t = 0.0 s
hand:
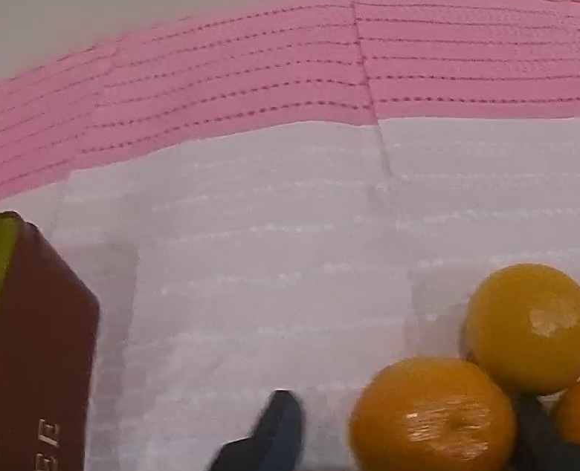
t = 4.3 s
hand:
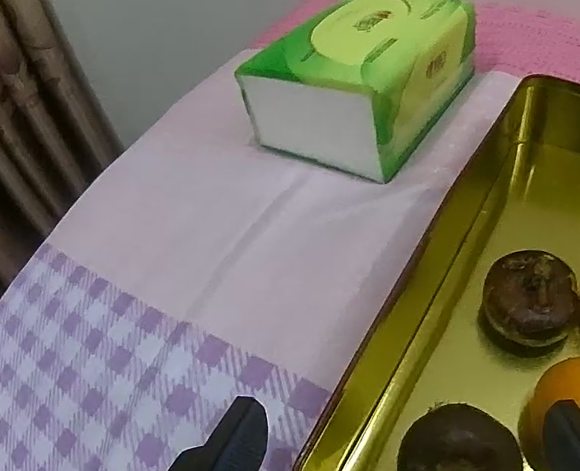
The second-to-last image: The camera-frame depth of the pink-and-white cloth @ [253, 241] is 0.17 m.
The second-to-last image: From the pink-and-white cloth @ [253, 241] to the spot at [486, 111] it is 0.12 m.
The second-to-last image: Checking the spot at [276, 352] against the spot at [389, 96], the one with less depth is the spot at [276, 352].
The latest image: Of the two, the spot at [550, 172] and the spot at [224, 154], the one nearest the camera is the spot at [550, 172].
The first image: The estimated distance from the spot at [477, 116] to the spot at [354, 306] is 0.11 m.
